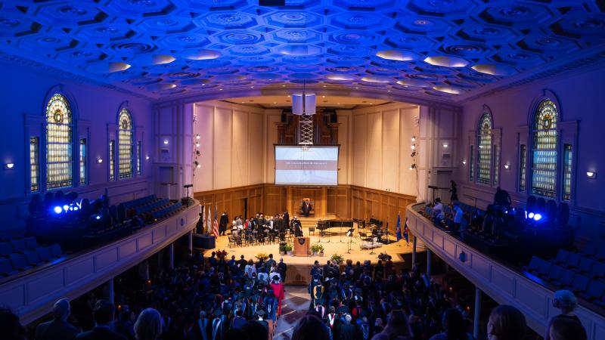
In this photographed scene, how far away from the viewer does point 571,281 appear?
8906 mm

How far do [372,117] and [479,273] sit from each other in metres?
18.1

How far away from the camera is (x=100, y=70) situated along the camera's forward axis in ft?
51.1

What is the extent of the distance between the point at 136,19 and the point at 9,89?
5.13 m

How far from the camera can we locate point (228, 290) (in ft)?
45.3

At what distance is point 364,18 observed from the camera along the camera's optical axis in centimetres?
1074

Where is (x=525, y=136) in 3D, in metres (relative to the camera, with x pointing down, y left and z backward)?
(-1.17, -7.74, -15.83)

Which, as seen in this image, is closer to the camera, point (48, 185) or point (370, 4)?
point (370, 4)

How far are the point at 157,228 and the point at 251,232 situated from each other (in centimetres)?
809

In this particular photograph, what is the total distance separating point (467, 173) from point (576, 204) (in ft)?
28.6

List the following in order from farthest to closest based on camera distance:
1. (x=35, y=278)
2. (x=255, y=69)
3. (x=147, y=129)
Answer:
1. (x=147, y=129)
2. (x=255, y=69)
3. (x=35, y=278)

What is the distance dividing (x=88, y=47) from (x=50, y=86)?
2.79 m

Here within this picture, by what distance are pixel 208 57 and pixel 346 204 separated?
1858 cm

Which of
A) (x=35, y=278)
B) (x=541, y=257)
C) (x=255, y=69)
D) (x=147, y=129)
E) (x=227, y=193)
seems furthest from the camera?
(x=227, y=193)

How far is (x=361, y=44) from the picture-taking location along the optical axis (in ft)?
43.7

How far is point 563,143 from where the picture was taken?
1362 cm

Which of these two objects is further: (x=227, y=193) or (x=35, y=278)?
(x=227, y=193)

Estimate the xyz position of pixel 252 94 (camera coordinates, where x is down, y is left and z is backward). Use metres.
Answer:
(-3.76, 2.51, -22.84)

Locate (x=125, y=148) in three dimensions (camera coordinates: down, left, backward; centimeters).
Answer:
(-97, 793, -2053)

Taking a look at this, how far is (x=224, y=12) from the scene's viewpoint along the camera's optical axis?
10.3 metres

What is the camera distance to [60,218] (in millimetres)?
12422

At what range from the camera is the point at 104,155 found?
719 inches

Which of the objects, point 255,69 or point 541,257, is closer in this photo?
point 541,257
